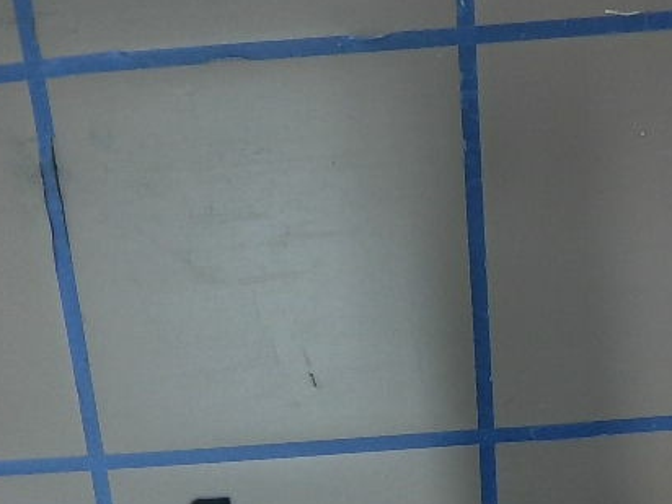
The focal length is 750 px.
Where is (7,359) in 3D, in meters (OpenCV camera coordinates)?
(-0.197, 0.065, 0.474)

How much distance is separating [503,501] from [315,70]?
286mm

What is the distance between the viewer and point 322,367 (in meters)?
0.459

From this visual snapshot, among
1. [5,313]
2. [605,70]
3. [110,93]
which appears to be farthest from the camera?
[5,313]

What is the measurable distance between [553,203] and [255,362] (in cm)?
20.1

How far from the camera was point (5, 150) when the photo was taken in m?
0.445

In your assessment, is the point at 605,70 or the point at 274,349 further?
the point at 274,349

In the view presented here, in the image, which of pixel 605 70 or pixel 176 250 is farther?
pixel 176 250

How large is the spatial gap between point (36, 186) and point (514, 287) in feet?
0.926

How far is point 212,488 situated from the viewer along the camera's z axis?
482mm

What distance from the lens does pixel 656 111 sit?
40.9 cm

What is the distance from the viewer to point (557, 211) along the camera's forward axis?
426mm

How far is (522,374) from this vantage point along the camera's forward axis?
0.449m

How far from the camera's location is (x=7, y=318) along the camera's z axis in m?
0.468

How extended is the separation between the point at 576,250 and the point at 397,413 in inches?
5.76

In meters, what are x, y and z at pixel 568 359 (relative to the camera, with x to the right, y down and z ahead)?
(0.140, 0.065, 0.445)

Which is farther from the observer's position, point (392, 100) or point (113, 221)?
point (113, 221)

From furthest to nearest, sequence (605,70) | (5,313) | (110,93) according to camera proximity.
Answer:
1. (5,313)
2. (110,93)
3. (605,70)

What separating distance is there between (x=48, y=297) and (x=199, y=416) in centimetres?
11.4

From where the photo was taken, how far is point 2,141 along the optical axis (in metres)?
0.444

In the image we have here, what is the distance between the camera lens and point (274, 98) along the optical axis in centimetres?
42.6

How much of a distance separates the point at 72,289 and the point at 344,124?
188 mm

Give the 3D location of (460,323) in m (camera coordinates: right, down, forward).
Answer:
(0.074, 0.043, 0.446)
